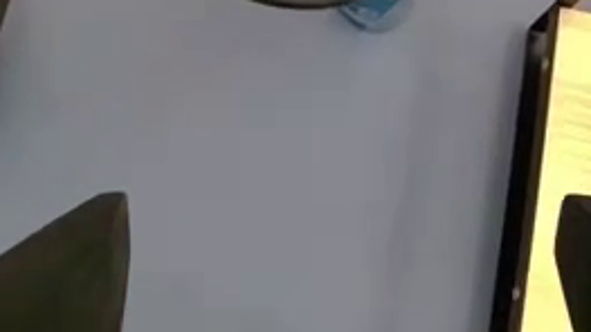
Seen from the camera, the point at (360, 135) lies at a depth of 43 cm.
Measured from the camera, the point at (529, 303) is 38 cm away.
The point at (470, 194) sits 43 cm from the camera.
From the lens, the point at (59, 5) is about 43 cm away.
